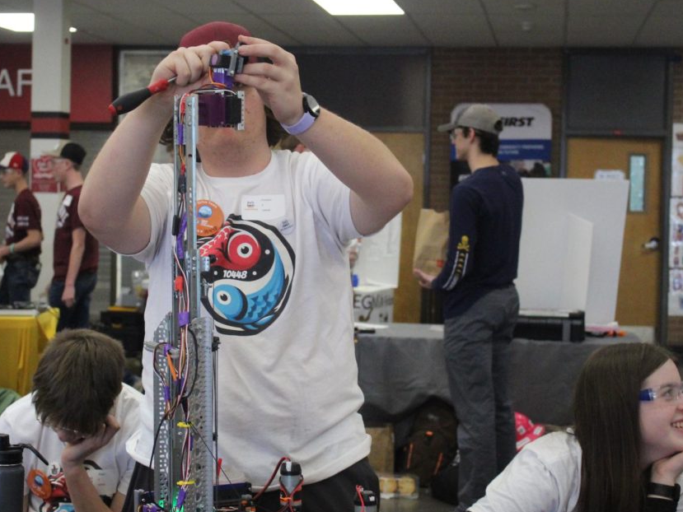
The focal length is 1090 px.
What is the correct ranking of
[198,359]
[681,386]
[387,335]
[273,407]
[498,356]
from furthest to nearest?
[387,335] → [498,356] → [681,386] → [273,407] → [198,359]

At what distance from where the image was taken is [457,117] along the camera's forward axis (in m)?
4.63

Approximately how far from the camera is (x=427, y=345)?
530 cm

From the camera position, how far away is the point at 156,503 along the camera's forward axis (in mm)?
1353

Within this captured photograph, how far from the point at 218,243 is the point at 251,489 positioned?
399 mm

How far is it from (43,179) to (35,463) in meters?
5.88

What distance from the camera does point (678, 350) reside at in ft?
33.6

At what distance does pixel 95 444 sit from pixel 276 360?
2.97ft

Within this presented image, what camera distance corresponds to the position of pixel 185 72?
4.50ft

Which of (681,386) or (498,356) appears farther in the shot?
(498,356)

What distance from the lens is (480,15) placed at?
853cm

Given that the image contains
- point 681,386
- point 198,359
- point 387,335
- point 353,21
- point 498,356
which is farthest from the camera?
point 353,21

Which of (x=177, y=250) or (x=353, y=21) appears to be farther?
(x=353, y=21)

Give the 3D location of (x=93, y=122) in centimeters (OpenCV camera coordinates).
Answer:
(-244, -132, 1067)

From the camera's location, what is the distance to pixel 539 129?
10.3 metres

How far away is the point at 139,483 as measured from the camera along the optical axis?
1813 millimetres

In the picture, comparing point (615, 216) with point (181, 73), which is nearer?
point (181, 73)

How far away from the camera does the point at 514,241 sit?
14.8 feet

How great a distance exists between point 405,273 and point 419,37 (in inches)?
87.7

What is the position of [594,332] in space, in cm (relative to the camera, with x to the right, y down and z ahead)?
(125, 38, 548)

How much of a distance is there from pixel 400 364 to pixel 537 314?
70 cm

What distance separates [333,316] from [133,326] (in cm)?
686

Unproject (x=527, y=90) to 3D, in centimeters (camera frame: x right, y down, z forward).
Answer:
(175, -155, 1033)
